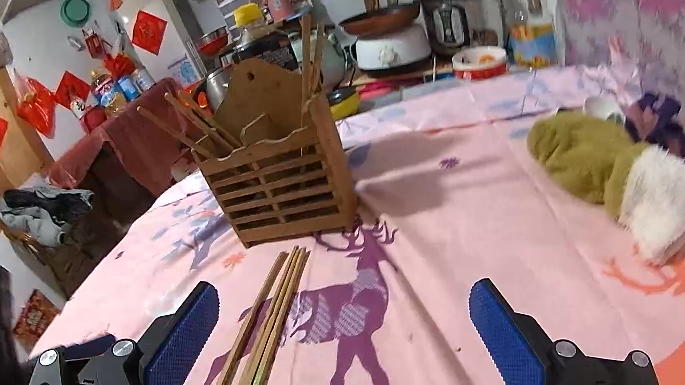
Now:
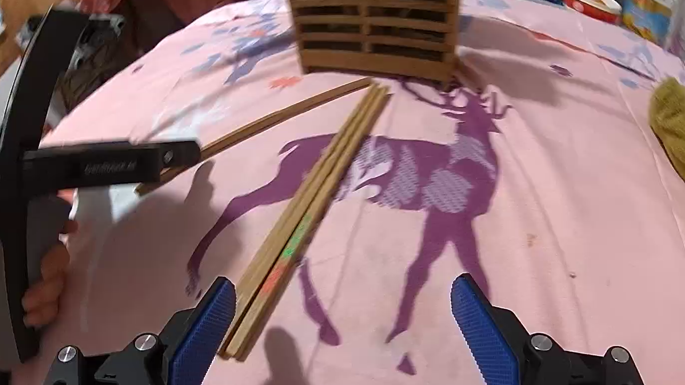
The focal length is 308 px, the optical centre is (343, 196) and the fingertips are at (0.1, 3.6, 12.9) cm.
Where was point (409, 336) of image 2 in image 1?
out of view
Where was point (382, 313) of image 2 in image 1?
out of view
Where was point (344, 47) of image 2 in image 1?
[266, 222]
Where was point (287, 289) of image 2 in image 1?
out of view
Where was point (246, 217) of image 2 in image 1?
[225, 369]
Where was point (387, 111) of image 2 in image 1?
[306, 268]
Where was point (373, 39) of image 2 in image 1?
[284, 212]
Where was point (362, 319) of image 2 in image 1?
out of view
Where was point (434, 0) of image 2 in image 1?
[314, 169]
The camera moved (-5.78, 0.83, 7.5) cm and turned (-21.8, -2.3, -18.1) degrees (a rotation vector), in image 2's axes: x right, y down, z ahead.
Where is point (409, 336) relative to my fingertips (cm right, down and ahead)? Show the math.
Same point in image 1: out of view, so can't triangulate
Depth by eye ≈ 11.8 cm
Right of the camera ≈ 2.7 cm
Down from the camera ≈ 5.9 cm
From the fingertips = (right, down, depth) - fingertips = (2.7, 5.9, 11.8) - (0.1, 3.6, 12.9) = (2.6, 2.3, -1.1) cm
If I closed now, would that point be between the fingertips? no
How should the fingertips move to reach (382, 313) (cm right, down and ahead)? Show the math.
Same point in image 1: out of view, so can't triangulate
Depth by eye ≈ 12.6 cm
Right of the camera ≈ 1.7 cm
Down from the camera ≈ 5.1 cm
From the fingertips = (right, down, depth) - fingertips = (1.7, 5.1, 12.6) - (0.1, 3.6, 12.9) = (1.6, 1.5, -0.3) cm
If I closed now, would that point be between the fingertips? maybe
